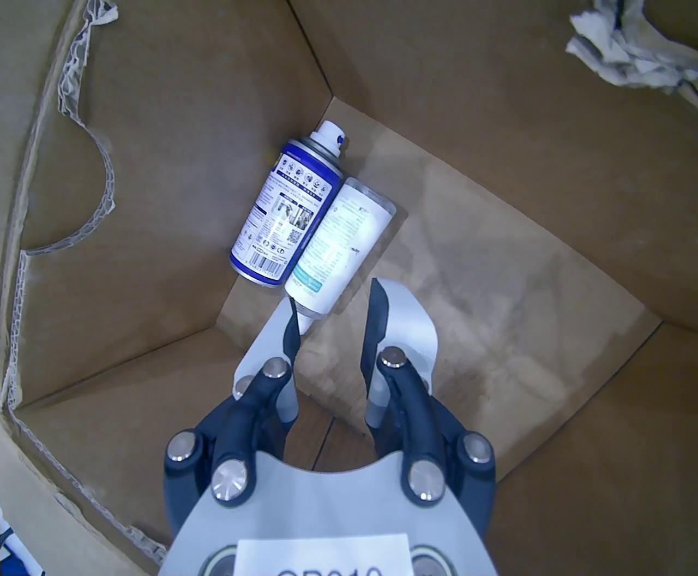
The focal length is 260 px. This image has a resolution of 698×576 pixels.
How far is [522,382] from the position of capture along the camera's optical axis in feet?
0.656

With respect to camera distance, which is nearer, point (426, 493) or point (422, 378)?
point (426, 493)

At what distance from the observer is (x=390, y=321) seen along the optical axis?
0.099 meters

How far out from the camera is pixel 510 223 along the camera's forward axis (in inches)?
7.20

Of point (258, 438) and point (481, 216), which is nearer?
point (258, 438)

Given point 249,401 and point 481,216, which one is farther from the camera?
point 481,216

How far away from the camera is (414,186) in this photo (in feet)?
0.626

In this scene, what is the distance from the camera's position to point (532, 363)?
0.645 ft

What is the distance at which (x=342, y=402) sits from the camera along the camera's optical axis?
23.7 centimetres

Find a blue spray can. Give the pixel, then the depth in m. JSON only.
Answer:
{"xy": [287, 213], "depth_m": 0.187}

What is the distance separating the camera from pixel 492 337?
19.8cm

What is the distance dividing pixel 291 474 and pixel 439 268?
16.9 centimetres

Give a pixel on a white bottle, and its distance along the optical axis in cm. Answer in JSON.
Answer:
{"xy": [337, 246], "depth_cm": 19.1}

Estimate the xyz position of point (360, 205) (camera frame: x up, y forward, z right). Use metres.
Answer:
(0.055, 0.181, 0.012)

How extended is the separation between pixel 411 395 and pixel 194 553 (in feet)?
0.201

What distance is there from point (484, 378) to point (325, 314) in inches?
5.28

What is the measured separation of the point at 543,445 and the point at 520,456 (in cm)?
2.0

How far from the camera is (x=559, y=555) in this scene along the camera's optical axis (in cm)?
14.9

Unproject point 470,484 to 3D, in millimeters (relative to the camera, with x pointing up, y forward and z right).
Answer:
(-48, 62, 31)
